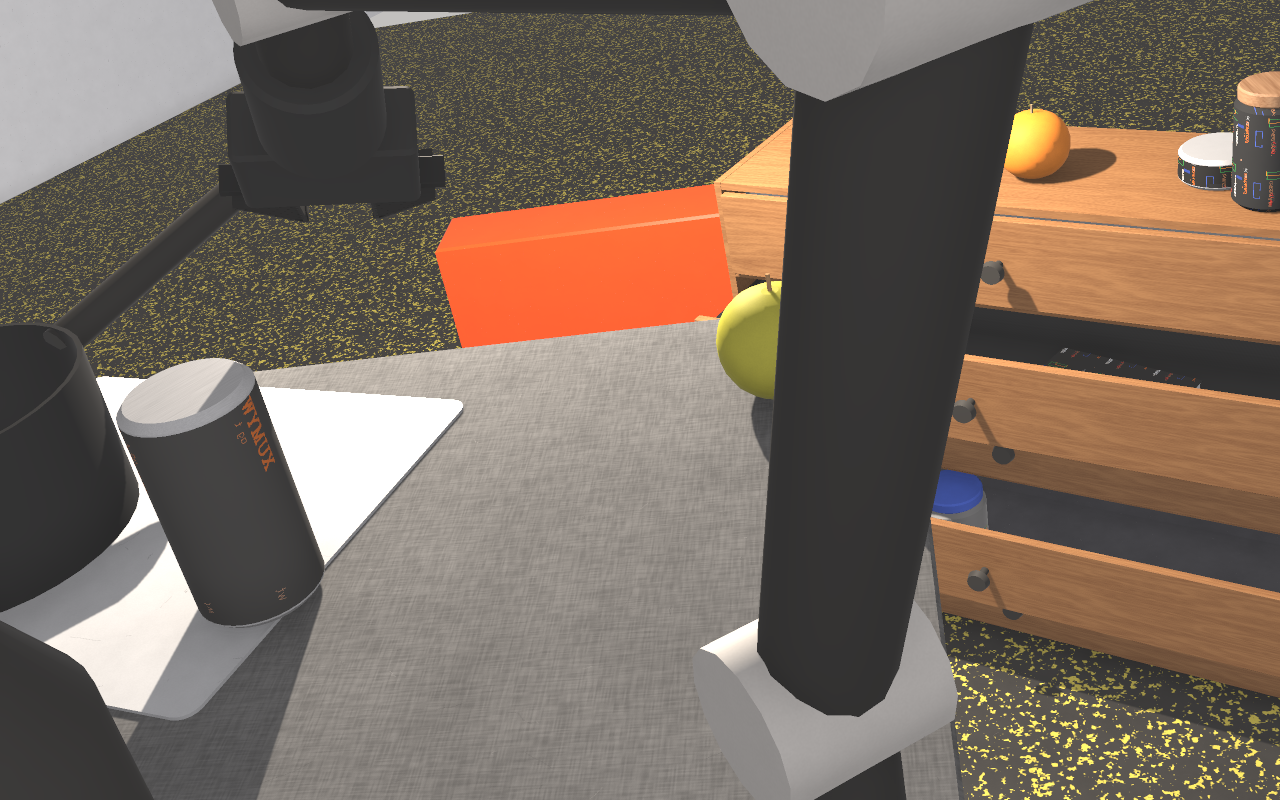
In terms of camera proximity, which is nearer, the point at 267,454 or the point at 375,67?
the point at 375,67

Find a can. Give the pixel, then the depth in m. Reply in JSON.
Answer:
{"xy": [222, 491], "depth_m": 0.661}

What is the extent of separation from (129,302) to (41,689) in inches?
24.08

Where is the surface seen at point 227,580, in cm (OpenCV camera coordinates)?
(-19.9, 8.7, 68.5)

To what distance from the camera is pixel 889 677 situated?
1.264 ft

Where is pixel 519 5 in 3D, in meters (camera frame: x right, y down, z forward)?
(-0.030, -0.098, 0.351)

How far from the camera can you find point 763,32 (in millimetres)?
240

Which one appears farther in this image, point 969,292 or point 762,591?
point 762,591

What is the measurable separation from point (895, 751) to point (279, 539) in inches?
14.91

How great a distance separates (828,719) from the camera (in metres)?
0.387

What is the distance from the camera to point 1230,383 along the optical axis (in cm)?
165.5

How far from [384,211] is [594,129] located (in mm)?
3219

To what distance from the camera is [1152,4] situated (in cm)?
395.6

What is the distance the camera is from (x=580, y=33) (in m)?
4.741

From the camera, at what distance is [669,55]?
14.312ft

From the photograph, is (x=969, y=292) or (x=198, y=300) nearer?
(x=969, y=292)

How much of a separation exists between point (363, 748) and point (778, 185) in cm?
125.6

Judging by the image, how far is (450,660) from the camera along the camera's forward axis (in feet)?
2.159
